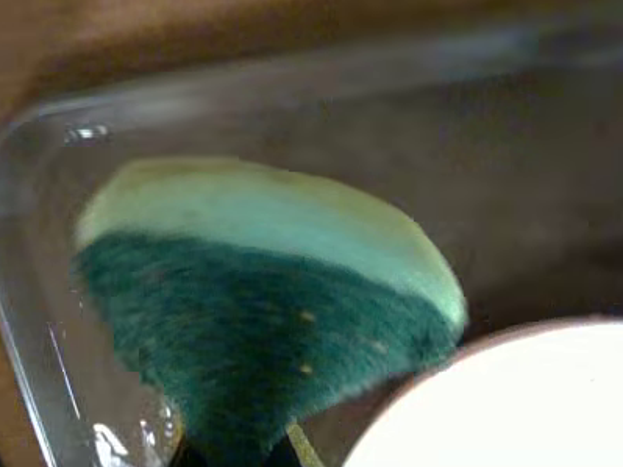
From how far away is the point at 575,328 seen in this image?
189 mm

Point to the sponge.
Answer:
(263, 310)

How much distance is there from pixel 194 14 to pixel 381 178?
0.273 ft

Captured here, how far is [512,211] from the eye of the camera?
0.18m

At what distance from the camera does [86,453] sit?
0.720 feet

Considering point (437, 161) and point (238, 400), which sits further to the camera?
point (437, 161)

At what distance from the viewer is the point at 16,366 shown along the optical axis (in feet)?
0.64

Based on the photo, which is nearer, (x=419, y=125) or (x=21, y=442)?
(x=419, y=125)

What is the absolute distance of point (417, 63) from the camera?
16.8 cm

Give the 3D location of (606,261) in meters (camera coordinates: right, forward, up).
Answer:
(0.100, 0.188, -0.010)

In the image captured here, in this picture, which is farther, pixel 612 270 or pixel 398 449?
pixel 398 449

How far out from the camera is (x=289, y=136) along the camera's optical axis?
0.18 m

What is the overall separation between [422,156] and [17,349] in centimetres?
17.4

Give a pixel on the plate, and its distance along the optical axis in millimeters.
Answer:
(551, 439), 210 millimeters

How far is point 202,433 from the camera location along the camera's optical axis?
0.07 meters

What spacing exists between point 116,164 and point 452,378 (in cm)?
15.0

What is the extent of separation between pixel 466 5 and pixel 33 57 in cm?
14.5

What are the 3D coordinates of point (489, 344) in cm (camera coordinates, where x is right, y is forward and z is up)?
(6.4, 19.4, -4.1)

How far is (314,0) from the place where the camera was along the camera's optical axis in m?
0.17
